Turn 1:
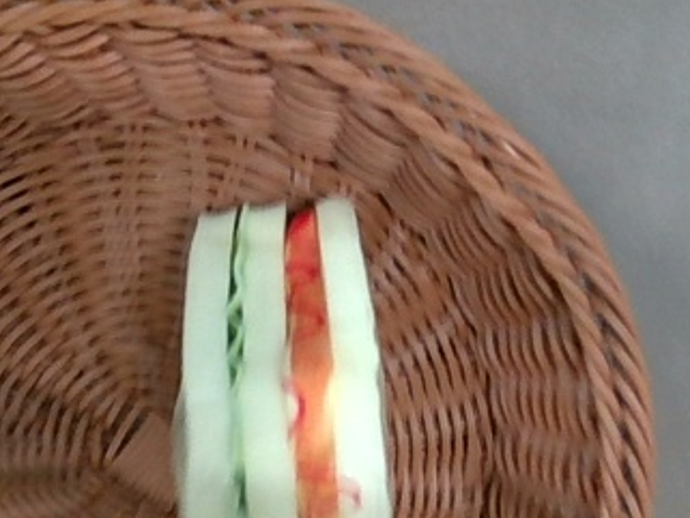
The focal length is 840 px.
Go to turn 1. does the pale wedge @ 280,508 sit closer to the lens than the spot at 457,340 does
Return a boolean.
True
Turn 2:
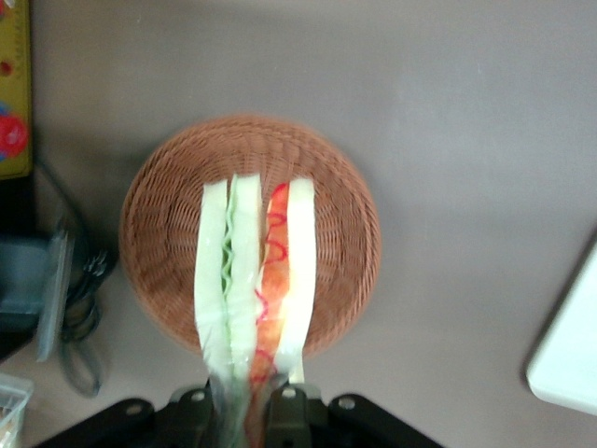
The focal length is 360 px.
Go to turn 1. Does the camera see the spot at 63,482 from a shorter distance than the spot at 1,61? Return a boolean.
False
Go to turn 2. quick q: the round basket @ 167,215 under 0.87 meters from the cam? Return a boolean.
True
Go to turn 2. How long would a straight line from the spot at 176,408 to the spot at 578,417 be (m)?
The spot at 578,417 lies at a distance from the spot at 176,408 of about 0.612 meters.
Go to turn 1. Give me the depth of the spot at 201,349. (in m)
The depth of the spot at 201,349 is 0.206 meters.
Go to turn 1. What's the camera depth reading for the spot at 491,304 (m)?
The range from the camera to the spot at 491,304 is 0.247 meters.
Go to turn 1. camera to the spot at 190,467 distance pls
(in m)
The camera depth at the spot at 190,467 is 0.196 meters.
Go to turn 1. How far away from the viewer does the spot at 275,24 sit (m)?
From where the picture was taken, the spot at 275,24 is about 0.207 meters away.
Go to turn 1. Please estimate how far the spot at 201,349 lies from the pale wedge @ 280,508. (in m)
The segment joining the spot at 201,349 and the pale wedge @ 280,508 has a length of 0.044 meters.
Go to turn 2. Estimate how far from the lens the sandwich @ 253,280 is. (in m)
From the look of it, the sandwich @ 253,280 is 0.134 meters from the camera.
